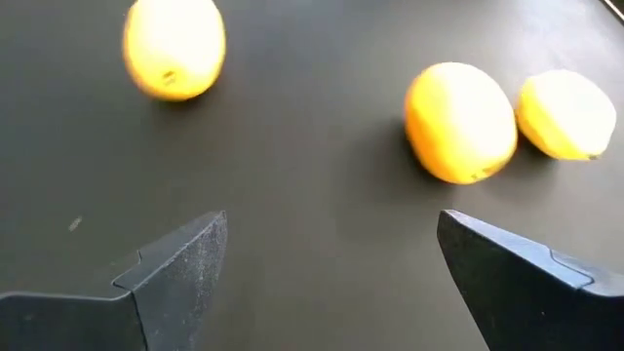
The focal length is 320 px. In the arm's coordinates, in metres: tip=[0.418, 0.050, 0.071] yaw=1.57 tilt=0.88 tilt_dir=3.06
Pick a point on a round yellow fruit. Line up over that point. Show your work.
Round yellow fruit: pixel (460, 122)
Spot straight below the gripper: (316, 278)
Gap right in the picture ~ 0.077 m
Gap up in the picture ~ 0.078 m
Picture right, in the arm's axes = (cos(yaw), sin(yaw)) = (cos(1.57), sin(1.57)) = (0.001, 1.000)
Picture up, in the arm's axes = (-sin(yaw), cos(yaw)) = (-1.000, 0.001)
Move = gap right * picture right + gap up * picture up = 0.077 * (0.001, 1.000) + 0.078 * (-1.000, 0.001) = (-0.078, 0.077) m
Goal = tip + move = (0.418, 0.050) + (-0.078, 0.077) = (0.340, 0.127) m
Distance to move = sqrt((-0.078)**2 + 0.077**2) = 0.110 m
Lined up already (within 0.02 m)? 0.110 >= 0.02, so no
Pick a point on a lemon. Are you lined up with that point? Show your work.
Lemon: pixel (564, 108)
Spot straight below the gripper: (316, 278)
Gap right in the picture ~ 0.161 m
Gap up in the picture ~ 0.105 m
Picture right, in the arm's axes = (cos(yaw), sin(yaw)) = (cos(1.57), sin(1.57)) = (0.001, 1.000)
Picture up, in the arm's axes = (-sin(yaw), cos(yaw)) = (-1.000, 0.001)
Move = gap right * picture right + gap up * picture up = 0.161 * (0.001, 1.000) + 0.105 * (-1.000, 0.001) = (-0.105, 0.161) m
Goal = tip + move = (0.418, 0.050) + (-0.105, 0.161) = (0.313, 0.211) m
Distance to move = sqrt((-0.105)**2 + 0.161**2) = 0.192 m
Lined up (within 0.02 m)? 0.192 >= 0.02, so no
